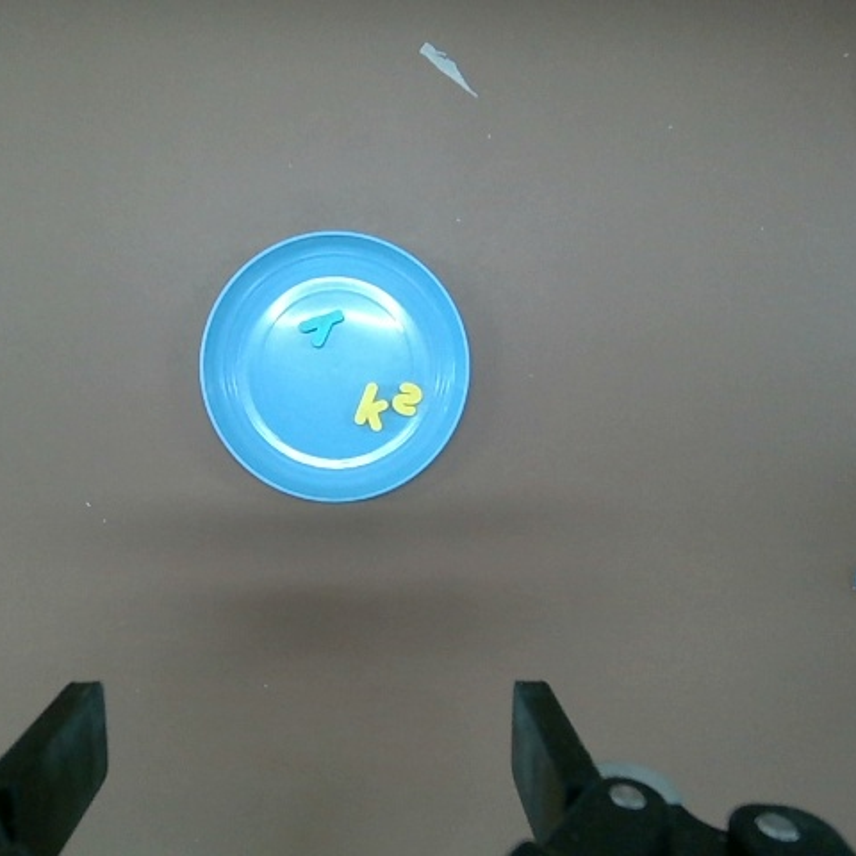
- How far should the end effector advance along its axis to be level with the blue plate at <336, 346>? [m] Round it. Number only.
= 0.37
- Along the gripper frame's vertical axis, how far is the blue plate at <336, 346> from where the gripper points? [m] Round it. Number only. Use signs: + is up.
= 0.10
